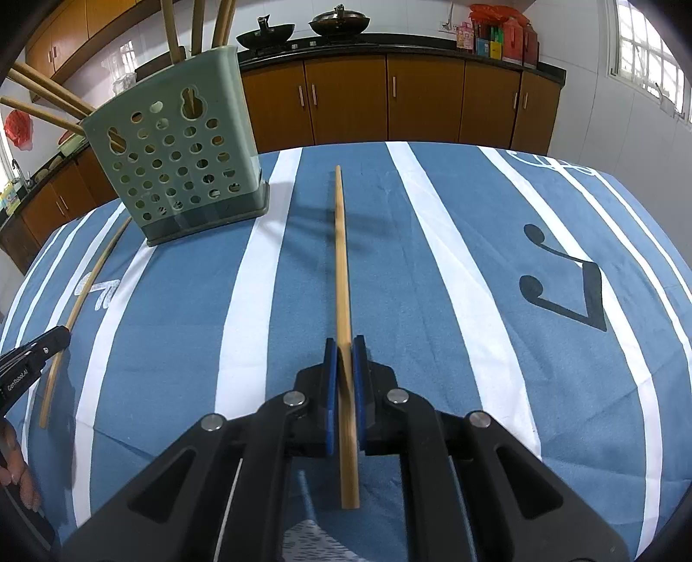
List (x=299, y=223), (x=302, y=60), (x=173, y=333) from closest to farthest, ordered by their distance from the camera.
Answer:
(x=173, y=333) → (x=299, y=223) → (x=302, y=60)

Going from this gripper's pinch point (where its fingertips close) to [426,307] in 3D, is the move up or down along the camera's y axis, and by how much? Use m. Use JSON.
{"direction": "up", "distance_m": 0.022}

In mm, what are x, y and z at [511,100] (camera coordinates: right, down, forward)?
(934, -1016, 1010)

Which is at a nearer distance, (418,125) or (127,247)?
(127,247)

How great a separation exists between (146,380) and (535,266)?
0.270 meters

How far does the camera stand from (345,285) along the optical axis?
0.491ft

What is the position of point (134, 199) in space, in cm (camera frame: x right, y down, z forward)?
(-17.9, -7.0, 16.5)

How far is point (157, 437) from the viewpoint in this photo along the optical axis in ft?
0.321

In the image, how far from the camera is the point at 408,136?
1.214 metres

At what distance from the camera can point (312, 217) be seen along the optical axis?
0.203 m

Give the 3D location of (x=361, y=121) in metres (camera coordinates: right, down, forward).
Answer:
(0.082, -0.789, 1.135)

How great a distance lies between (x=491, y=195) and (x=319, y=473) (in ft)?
0.841

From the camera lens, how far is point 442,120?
114.1 centimetres

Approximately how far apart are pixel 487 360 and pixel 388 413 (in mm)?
79

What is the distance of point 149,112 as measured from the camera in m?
0.116

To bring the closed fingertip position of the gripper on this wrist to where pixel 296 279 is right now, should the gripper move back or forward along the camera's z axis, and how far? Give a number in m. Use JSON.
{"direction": "forward", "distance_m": 0.034}

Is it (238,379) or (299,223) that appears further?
(299,223)

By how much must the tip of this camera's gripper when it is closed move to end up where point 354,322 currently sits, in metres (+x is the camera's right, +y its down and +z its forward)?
(0.004, -0.015, 0.012)

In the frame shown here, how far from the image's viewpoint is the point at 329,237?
0.611ft

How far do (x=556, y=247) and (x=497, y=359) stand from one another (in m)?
0.130

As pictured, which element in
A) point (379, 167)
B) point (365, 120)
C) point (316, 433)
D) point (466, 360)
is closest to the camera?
point (316, 433)

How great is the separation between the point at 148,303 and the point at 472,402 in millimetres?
217

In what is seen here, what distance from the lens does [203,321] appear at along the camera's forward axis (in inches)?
5.76

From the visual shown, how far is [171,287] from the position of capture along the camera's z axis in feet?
0.549

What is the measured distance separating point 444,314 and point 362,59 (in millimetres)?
1261

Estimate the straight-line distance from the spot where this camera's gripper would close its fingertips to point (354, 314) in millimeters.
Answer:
24

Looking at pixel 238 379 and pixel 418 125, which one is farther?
pixel 418 125
